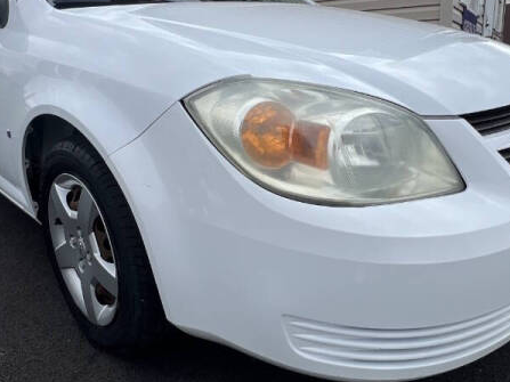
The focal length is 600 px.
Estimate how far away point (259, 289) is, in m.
1.056
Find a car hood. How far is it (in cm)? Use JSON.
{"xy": [331, 54], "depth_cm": 120.7}
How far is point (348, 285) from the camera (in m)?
0.995
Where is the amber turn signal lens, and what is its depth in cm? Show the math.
Position in the image: (283, 138)
Endpoints: (241, 124), (326, 152)
Span in the image = sqrt((326 - 241)^2 + (152 - 124)^2) = 89 px
True span ≈ 15.8 cm
Distance from the camera = focal length * true span / span in the image = 600 * 15.8 / 89 = 106.5 cm
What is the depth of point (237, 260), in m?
1.063
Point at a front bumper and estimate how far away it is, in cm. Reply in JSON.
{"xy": [355, 253], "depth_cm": 98.4}
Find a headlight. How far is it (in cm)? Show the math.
Position in the image: (323, 141)
Endpoints: (184, 103), (462, 180)
Span in the image = sqrt((462 - 184)^2 + (180 - 103)^2) = 288 px
True span ≈ 51.4 cm
Distance from the camera = focal length * true span / span in the image = 600 * 51.4 / 288 = 107.1 cm
